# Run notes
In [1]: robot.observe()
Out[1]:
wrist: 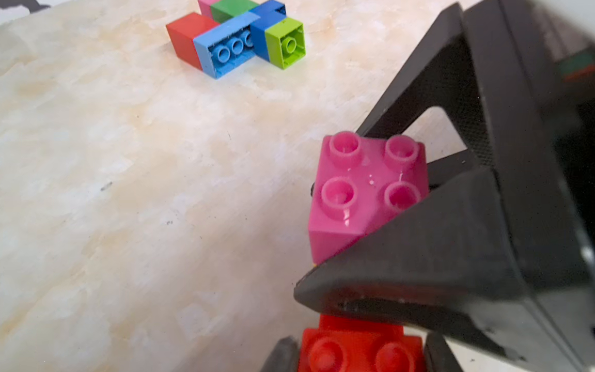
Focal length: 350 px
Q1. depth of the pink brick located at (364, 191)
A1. Around 92 mm

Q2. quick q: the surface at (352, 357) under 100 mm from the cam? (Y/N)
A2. Y

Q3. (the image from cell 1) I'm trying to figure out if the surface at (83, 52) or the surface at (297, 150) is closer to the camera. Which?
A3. The surface at (297, 150)

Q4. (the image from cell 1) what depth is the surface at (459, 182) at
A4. Around 61 mm

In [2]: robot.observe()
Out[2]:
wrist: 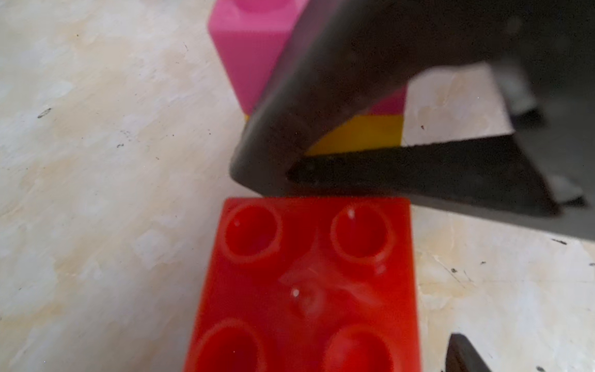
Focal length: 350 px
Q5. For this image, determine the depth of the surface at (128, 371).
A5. Around 147 mm

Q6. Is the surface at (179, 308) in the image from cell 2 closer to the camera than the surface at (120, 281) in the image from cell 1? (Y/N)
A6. Y

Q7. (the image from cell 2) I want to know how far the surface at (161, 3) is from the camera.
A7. Around 271 mm

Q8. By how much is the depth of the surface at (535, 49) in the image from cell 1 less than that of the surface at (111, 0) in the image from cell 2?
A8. 219 mm

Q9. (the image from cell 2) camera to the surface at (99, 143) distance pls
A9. Around 208 mm

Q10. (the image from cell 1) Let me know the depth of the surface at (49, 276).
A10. Around 225 mm

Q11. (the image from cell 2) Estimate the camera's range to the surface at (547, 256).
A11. Around 135 mm

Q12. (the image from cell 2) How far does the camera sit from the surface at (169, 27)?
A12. Around 254 mm

